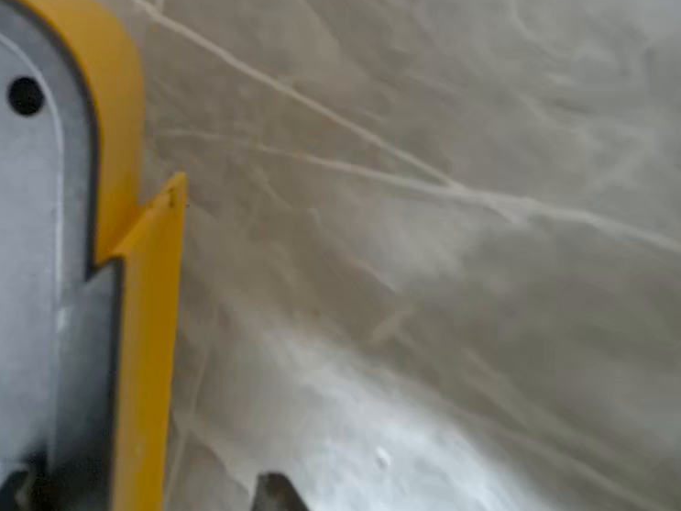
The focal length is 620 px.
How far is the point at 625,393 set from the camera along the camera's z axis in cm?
12.8

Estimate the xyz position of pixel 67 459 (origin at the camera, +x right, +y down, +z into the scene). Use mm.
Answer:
(-38, 27, 84)

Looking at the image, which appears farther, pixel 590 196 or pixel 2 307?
pixel 590 196

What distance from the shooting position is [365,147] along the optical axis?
0.440 feet

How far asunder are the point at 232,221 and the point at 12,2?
84 mm

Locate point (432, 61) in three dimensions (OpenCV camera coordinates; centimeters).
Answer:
(1.7, -3.6, 12.9)

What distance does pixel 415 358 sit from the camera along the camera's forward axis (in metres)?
0.136

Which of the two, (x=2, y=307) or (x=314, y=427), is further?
(x=314, y=427)

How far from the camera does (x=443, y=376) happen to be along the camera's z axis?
135mm

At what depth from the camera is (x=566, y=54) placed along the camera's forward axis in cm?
12.4

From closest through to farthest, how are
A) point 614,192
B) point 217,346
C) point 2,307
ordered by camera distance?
1. point 2,307
2. point 614,192
3. point 217,346

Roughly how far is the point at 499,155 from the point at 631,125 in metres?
0.020

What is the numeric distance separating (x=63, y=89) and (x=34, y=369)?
3.9 cm

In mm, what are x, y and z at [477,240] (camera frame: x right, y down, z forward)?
(23, -4, 131)

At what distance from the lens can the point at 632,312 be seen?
126mm

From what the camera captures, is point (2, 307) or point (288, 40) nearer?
point (2, 307)

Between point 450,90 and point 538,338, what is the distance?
45 millimetres

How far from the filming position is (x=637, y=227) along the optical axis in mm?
125

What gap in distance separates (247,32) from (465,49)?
45mm

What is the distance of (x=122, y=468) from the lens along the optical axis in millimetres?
90

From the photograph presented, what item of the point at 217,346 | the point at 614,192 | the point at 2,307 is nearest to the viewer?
the point at 2,307

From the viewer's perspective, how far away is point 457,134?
5.11 inches

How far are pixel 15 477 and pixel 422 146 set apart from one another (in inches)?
3.63
